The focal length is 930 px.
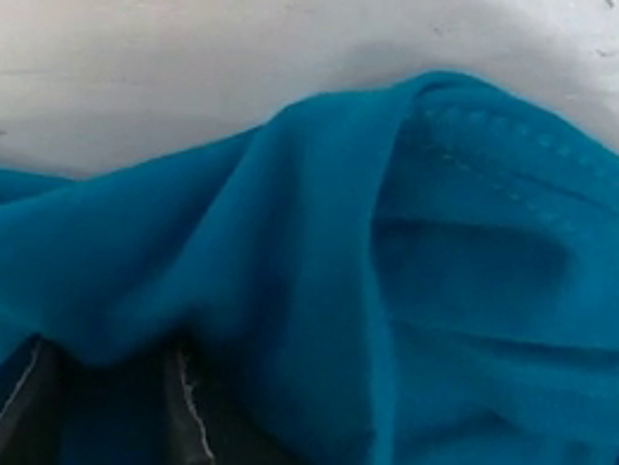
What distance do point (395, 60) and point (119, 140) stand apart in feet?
0.132

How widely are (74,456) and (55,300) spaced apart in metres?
0.029

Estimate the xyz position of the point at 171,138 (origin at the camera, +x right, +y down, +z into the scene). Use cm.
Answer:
(-2.0, -1.4, 13.3)

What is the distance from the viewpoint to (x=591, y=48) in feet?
0.420

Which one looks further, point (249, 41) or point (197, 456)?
point (249, 41)

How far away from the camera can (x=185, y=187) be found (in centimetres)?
12.9

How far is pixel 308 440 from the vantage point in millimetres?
138

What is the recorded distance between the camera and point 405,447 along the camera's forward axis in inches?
5.68

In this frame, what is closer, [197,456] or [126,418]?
[197,456]

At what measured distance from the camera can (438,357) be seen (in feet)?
0.455

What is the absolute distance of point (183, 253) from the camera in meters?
0.131

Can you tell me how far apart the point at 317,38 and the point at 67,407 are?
6.7 cm

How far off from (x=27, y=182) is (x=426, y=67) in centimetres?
5.9

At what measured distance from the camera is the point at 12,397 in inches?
4.25

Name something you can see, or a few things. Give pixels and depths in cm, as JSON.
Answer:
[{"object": "teal t-shirt", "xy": [528, 315], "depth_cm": 13.5}]

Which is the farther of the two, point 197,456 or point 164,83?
point 164,83

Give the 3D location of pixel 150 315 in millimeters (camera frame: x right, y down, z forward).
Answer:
(-23, 12, 134)

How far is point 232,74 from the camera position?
0.129 metres
